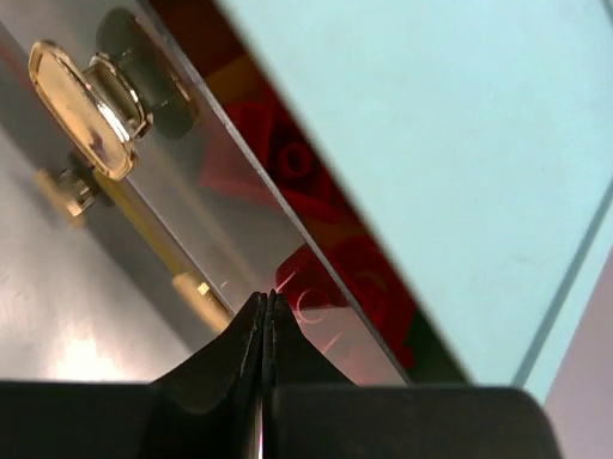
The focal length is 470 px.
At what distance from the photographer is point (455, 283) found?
14.9 cm

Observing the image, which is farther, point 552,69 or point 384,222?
point 552,69

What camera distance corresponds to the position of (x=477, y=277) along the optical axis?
0.16m

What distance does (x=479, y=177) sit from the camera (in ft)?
0.55

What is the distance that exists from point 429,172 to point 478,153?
0.03 m

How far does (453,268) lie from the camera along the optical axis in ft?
0.49

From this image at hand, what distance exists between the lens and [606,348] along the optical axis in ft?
1.14

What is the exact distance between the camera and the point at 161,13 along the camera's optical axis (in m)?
0.11

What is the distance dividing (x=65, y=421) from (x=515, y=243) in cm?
17.0

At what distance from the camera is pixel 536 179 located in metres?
0.19

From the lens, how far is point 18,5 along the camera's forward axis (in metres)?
0.16

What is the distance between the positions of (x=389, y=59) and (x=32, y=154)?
0.24 m

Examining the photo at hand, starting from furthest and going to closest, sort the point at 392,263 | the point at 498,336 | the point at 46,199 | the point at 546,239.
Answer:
the point at 46,199 → the point at 546,239 → the point at 498,336 → the point at 392,263

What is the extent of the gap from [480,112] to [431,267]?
0.07 metres

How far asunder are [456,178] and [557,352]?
77mm

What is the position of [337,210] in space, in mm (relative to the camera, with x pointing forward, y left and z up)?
(131, -8, 5)

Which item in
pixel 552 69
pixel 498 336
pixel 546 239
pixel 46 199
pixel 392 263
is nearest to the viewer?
pixel 392 263

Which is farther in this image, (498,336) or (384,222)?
(498,336)

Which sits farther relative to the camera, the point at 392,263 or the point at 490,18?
the point at 490,18

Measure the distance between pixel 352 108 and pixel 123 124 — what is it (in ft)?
0.21

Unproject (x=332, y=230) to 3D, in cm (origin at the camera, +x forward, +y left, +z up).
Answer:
(13.3, -0.7, 0.0)

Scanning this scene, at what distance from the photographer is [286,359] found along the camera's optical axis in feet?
0.29

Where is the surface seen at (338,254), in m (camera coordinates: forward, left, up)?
(0.135, -0.009, -0.007)
